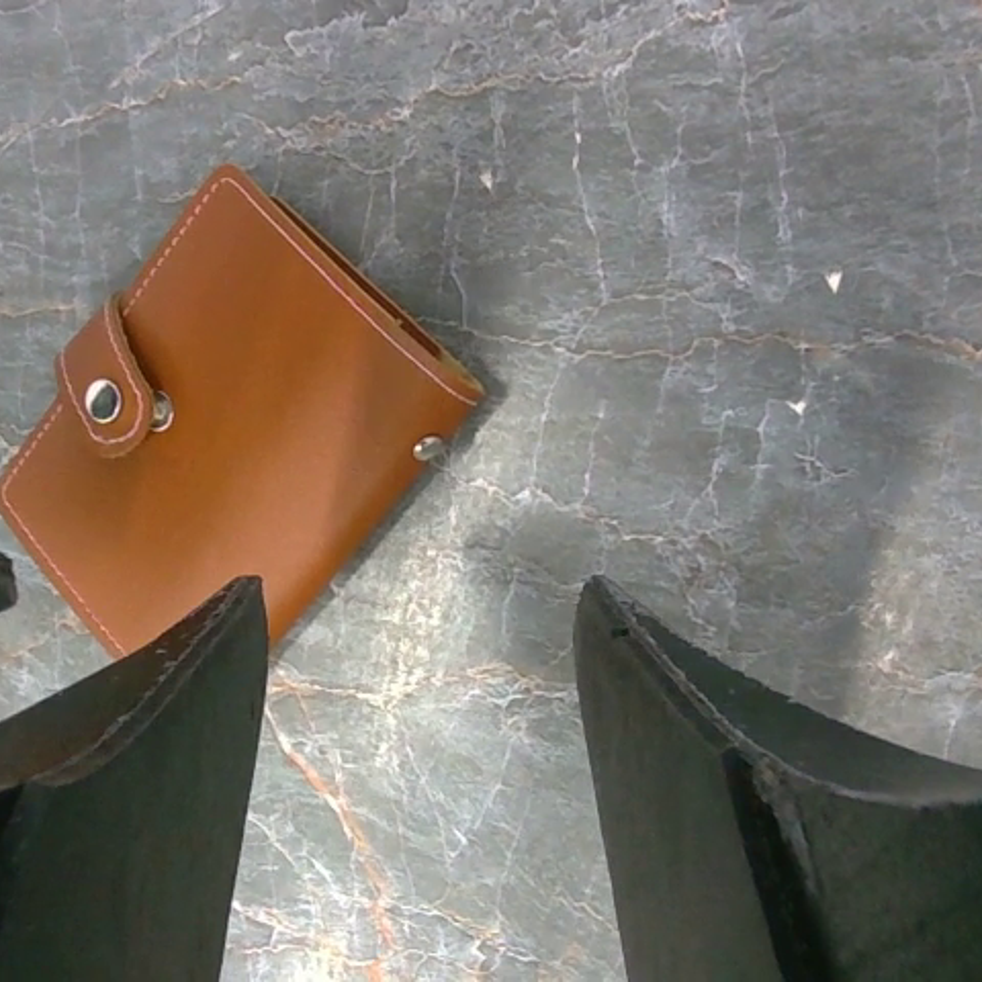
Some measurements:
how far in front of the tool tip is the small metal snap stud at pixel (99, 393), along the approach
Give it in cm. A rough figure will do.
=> about 6 cm
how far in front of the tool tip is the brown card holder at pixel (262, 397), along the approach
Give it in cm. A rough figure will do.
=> about 6 cm
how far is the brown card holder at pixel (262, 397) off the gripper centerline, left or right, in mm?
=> left by 34 mm
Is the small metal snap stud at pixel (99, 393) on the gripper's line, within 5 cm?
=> no
